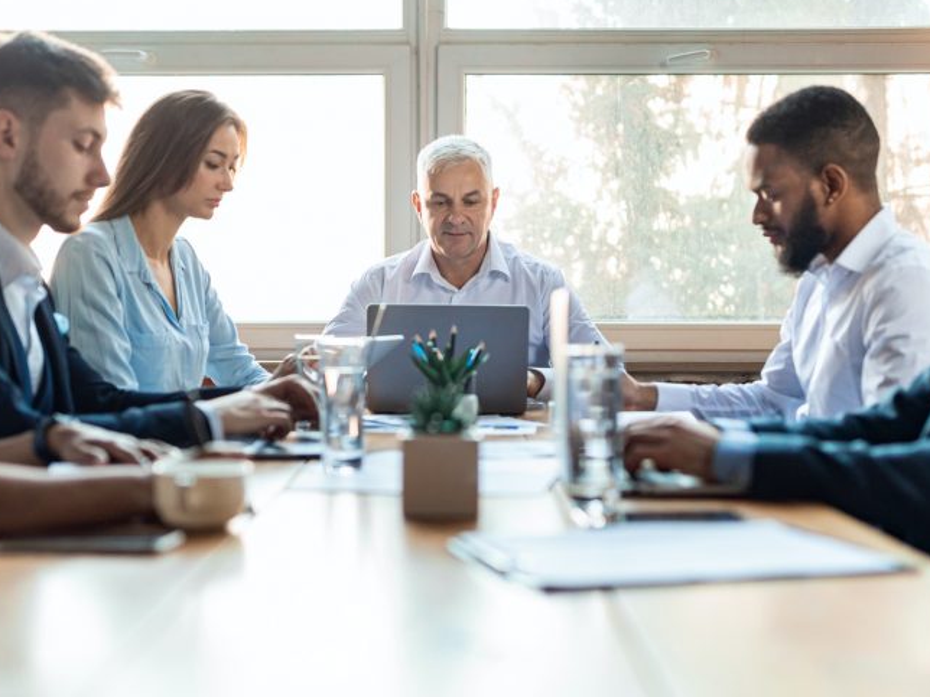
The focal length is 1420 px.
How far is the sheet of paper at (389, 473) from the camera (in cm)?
186.5
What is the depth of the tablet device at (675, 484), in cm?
170.2
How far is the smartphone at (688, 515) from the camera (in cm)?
152.6
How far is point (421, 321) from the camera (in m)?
2.72
